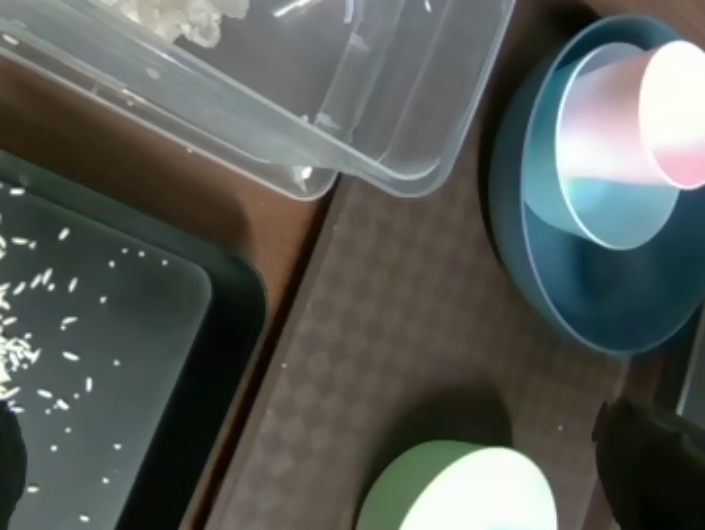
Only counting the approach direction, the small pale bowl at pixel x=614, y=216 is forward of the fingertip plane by 259 mm.
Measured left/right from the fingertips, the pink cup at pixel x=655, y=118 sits 178 mm right.
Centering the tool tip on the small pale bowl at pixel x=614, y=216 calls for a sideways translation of 181 mm right.
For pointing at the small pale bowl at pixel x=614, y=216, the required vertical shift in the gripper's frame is down.
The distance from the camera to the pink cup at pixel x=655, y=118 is 321 mm.
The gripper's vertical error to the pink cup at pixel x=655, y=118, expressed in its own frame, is 29 mm down.
